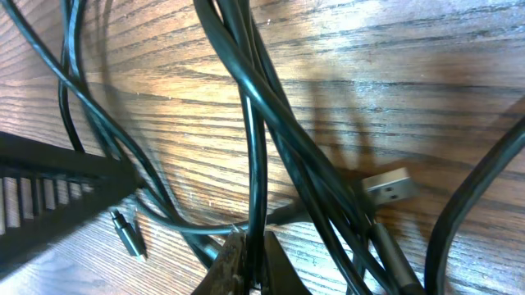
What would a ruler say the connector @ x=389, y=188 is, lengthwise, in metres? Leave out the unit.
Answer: 0.014
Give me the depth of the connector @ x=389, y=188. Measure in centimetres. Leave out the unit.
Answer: 8.8
